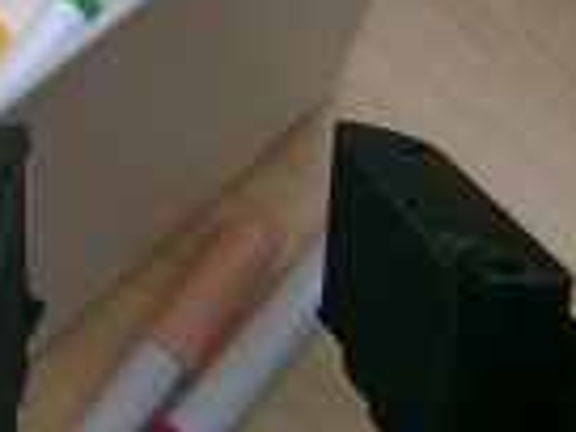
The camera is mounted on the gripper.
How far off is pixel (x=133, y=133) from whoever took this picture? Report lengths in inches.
approx. 6.3 in
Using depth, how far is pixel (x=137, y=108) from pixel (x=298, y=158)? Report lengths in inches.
approx. 4.9 in
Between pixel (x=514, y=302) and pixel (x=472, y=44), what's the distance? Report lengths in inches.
approx. 8.9 in
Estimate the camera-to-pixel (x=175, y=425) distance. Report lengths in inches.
approx. 9.1 in
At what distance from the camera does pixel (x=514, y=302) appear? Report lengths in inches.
approx. 2.9 in
